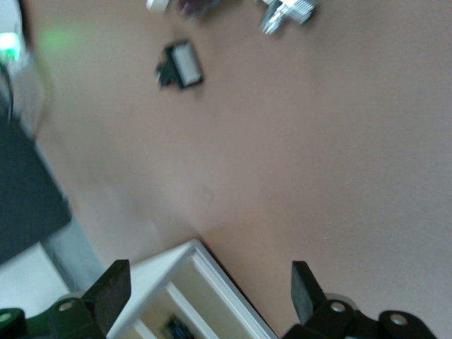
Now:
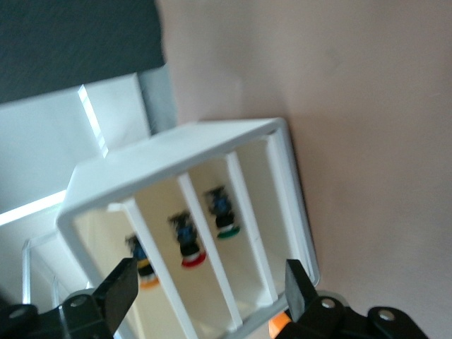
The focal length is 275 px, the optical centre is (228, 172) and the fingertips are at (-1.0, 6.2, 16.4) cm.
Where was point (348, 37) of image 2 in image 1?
[211, 178]
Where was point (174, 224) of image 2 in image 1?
out of view
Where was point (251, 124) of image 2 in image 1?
[174, 253]
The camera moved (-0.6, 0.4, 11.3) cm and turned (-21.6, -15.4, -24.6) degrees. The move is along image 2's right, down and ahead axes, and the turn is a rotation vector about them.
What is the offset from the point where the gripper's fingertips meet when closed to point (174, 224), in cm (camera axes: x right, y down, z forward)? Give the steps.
In image 1: out of view, so can't triangulate
Depth by eye ≈ 39.2 cm
Right of the camera = (x − centre x) × depth ÷ focal length = (174 − 228) × 39.2 ÷ 275 = -7.7 cm
Down from the camera = (y − centre y) × depth ÷ focal length = (224 − 172) × 39.2 ÷ 275 = 7.4 cm
Offset = (right, down, depth) − fingertips = (-7.7, 7.4, 39.2) − (-1.0, 6.2, 16.4) = (-6.7, 1.2, 22.8) cm
If I closed now, would that point be between the fingertips? no
